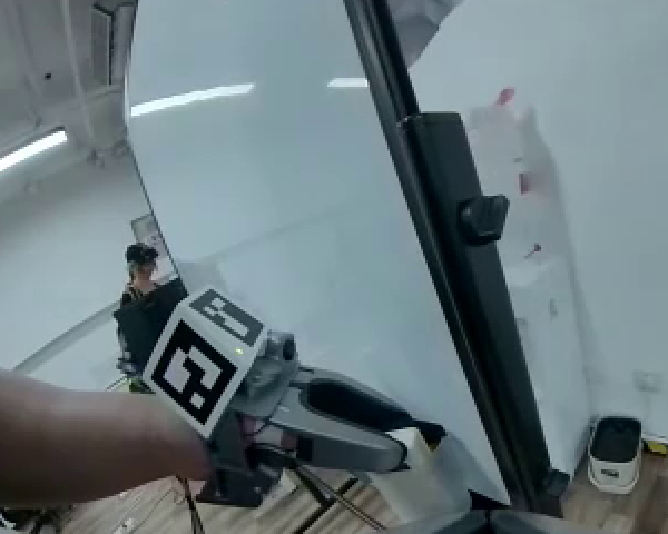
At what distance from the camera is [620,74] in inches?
25.28

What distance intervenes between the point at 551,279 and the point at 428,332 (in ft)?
2.793

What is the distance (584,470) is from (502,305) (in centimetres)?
129.6

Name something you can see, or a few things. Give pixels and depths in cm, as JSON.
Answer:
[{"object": "eraser", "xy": [421, 483], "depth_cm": 23.0}]

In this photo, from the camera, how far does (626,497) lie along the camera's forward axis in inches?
25.89

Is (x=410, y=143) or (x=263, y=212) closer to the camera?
(x=410, y=143)

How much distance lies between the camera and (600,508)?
2.267 feet

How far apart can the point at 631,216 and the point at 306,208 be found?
912 mm

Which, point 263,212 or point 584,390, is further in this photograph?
point 584,390

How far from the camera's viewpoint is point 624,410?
2.674ft

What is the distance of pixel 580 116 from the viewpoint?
76.6cm

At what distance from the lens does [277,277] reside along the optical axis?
43.0 cm

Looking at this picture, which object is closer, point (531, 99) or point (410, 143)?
point (410, 143)

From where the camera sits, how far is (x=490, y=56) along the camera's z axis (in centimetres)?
94.3

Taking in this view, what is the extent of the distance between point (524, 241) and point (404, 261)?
0.923m

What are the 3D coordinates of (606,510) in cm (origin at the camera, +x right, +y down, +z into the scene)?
(85.9, 81.8, 66.8)

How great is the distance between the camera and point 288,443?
0.229 metres

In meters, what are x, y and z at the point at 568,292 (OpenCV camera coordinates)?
(0.743, 0.052, 0.910)
